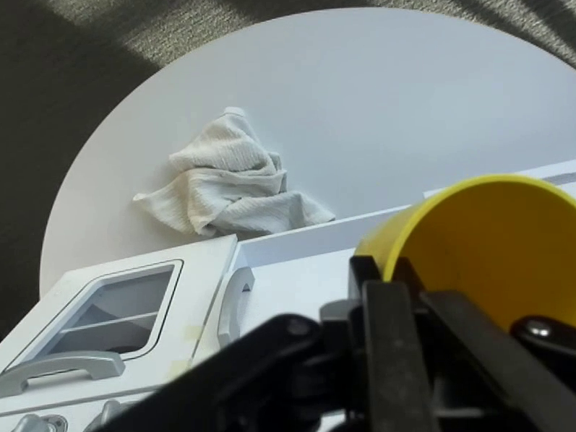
In terms of distance to the camera, which is greater: pixel (358, 36) or the yellow cup at (507, 251)? Tell me briefly. -> I'd go with pixel (358, 36).
Please tell me the depth of pixel (530, 292) as seen from the camera. Tell me briefly. -> It's roughly 0.197 metres from the lens.
distance camera pixel (366, 61)
Tell me briefly. -> Close to 0.670 metres.
Is pixel (546, 8) less than 2 metres out from the lens? Write 1 for yes and 0 for no. -> 1
Depth estimate for pixel (105, 212), please. Tell me briefly. -> Approximately 0.761 metres.
Distance of pixel (516, 63) from the lens? Tell me briefly. -> About 0.660 metres.
